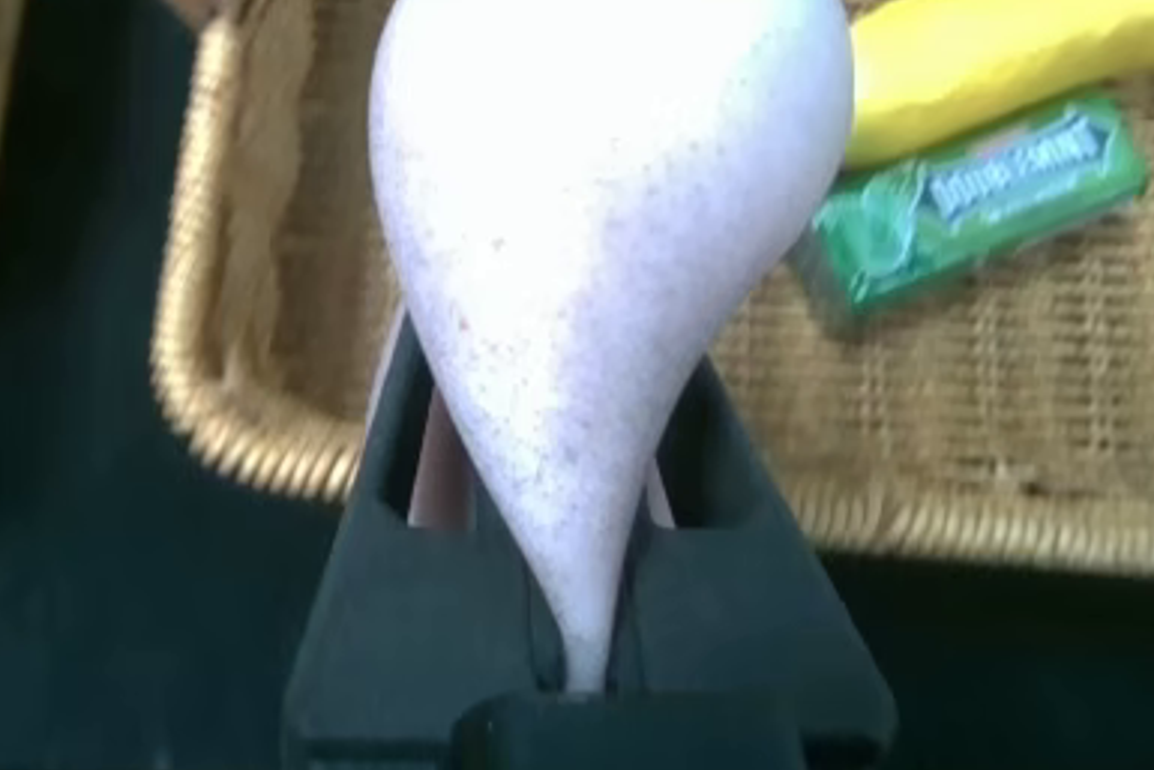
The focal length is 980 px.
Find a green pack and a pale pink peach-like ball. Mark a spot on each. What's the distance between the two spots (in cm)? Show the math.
Green pack: pixel (975, 193), depth ≈ 23.2 cm
Pale pink peach-like ball: pixel (597, 166), depth ≈ 7.7 cm
Gap across the image ≈ 11.4 cm
Depth gap = 23.2 − 7.7 = 15.5 cm
Distance = √(gap across the image² + depth gap²) = √(11.4² + 15.5²) = 19.2 cm
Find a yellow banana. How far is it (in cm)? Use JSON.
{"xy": [1125, 1], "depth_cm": 22.2}
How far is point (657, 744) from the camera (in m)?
0.06
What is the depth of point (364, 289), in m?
0.25
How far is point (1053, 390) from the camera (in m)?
0.24
